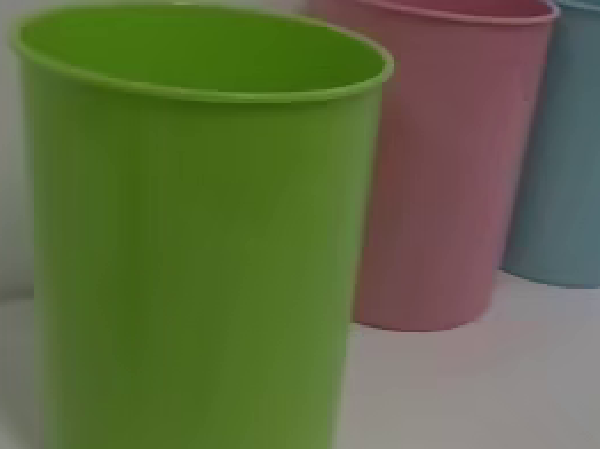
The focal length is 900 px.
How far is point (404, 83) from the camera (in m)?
0.556
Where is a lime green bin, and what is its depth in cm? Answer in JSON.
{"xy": [198, 218], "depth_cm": 35.5}
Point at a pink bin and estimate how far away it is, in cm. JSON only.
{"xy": [459, 106], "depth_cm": 57.1}
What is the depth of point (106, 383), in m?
0.398
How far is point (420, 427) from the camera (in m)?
0.544
